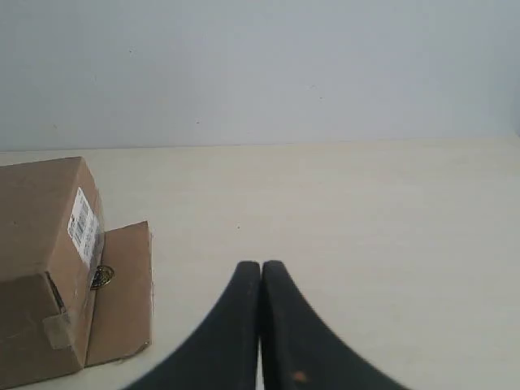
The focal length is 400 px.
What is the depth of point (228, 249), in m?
0.458
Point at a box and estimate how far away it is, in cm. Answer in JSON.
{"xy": [53, 237], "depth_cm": 30.8}
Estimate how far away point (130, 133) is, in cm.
70.0
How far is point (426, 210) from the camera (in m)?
0.511
